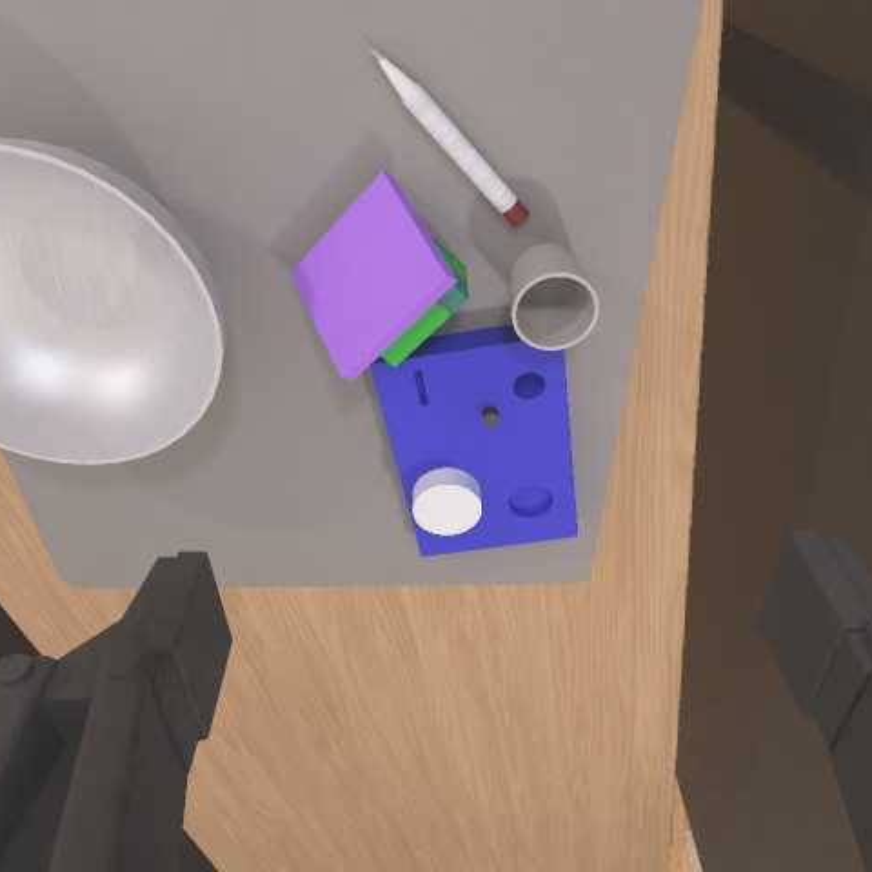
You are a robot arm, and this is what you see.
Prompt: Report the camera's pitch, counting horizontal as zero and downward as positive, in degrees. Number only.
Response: 52

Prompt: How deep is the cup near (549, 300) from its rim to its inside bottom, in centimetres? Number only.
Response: 4.8

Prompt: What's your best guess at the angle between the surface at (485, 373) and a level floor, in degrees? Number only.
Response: 0

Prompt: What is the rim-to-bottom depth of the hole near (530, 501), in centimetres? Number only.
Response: 0.8

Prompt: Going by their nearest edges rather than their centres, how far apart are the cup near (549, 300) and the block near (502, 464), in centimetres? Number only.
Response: 0.8

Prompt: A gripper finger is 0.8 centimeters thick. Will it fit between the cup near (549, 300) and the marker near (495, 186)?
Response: yep

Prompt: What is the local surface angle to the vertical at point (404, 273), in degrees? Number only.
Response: 37

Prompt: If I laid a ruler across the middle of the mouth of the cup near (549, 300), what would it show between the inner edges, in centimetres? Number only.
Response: 4.4

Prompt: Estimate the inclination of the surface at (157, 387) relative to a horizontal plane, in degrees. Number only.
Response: 52

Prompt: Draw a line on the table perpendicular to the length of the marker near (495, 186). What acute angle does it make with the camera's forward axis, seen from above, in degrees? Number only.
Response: 47

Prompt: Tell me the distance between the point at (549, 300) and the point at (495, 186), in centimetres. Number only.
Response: 8.5

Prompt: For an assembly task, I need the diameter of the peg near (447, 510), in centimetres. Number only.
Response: 4.9

